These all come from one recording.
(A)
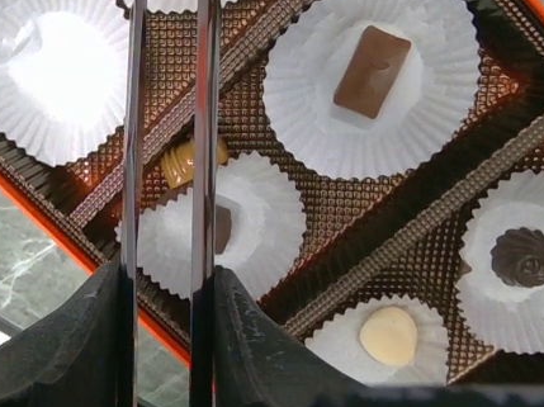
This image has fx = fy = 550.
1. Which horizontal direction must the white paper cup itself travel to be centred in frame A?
right
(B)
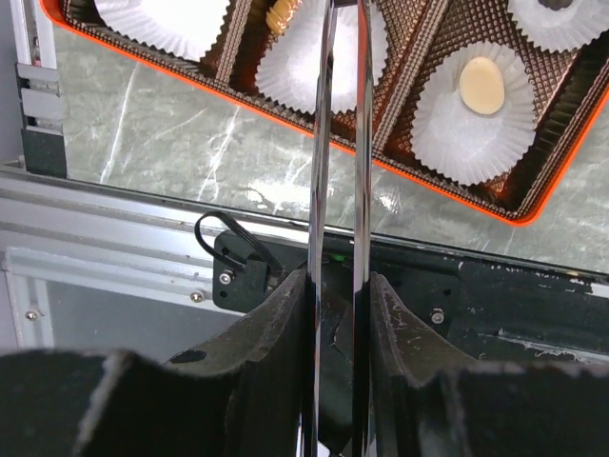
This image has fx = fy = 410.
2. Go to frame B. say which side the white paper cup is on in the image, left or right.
right
